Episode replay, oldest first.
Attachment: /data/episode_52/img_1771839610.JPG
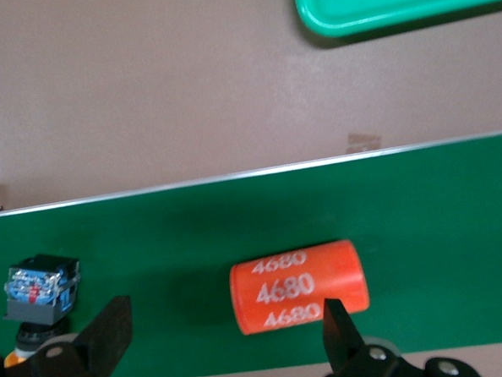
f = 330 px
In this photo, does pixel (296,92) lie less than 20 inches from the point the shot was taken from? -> Yes
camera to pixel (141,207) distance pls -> 9.3 inches
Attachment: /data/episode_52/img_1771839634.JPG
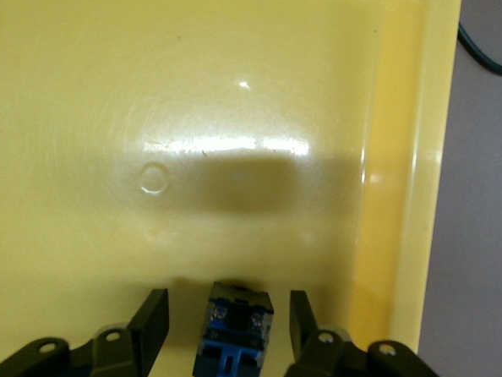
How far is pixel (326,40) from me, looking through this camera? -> 6.5 inches
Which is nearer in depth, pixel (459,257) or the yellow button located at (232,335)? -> The yellow button located at (232,335)
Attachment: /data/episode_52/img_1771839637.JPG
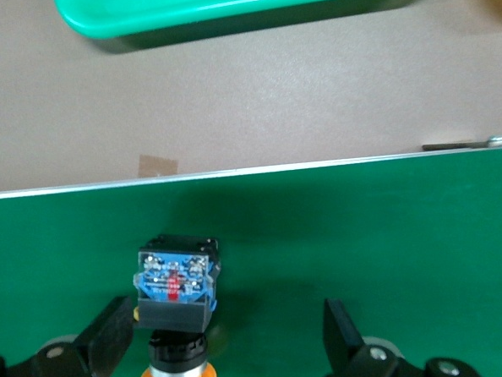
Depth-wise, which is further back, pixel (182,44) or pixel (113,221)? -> Pixel (182,44)
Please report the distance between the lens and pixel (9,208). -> 7.1 inches
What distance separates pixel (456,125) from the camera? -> 8.7 inches
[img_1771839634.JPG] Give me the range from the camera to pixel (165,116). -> 6.5 inches
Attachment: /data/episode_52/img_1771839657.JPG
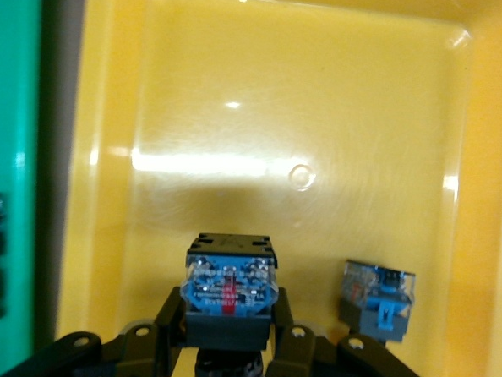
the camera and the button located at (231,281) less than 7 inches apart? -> Yes
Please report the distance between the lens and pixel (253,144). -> 8.3 inches
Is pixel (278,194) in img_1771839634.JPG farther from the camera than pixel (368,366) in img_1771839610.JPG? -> Yes
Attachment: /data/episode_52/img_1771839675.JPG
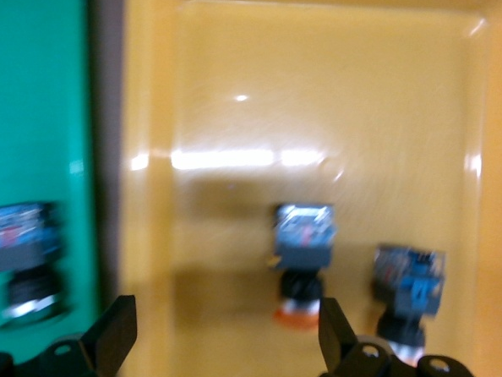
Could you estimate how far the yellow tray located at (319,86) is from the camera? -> 8.8 inches
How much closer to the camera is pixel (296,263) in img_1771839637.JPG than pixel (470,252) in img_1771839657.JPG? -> 1.5 inches
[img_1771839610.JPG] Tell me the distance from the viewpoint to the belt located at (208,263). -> 9.4 inches
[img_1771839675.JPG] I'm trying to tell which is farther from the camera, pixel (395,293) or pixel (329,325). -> Pixel (395,293)
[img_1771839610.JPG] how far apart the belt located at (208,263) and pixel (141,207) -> 2.5 inches
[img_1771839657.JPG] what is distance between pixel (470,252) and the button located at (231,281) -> 6.7 inches
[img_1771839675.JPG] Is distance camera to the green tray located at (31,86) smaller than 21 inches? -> Yes
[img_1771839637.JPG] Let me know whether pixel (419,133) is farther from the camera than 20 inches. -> No
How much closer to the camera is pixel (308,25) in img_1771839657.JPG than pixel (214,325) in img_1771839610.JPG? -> 1.3 inches
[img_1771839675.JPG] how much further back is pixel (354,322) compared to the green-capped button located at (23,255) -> 1.5 inches
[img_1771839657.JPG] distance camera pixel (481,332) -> 8.0 inches
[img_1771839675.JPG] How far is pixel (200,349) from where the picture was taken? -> 9.0 inches
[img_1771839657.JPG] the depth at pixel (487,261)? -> 7.9 inches
